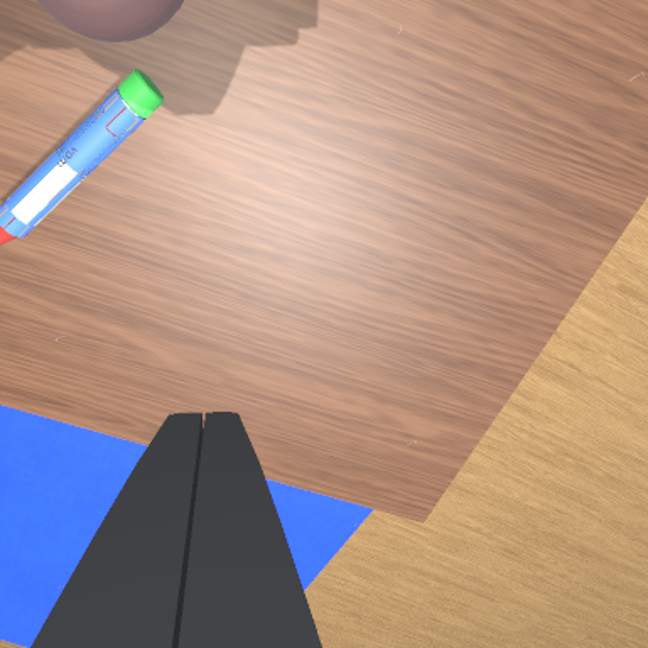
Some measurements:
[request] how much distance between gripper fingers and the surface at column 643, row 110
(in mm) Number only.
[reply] 262
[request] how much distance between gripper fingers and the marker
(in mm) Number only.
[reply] 175
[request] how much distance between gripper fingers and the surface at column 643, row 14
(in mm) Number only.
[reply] 263
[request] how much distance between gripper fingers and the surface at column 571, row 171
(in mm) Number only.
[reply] 240
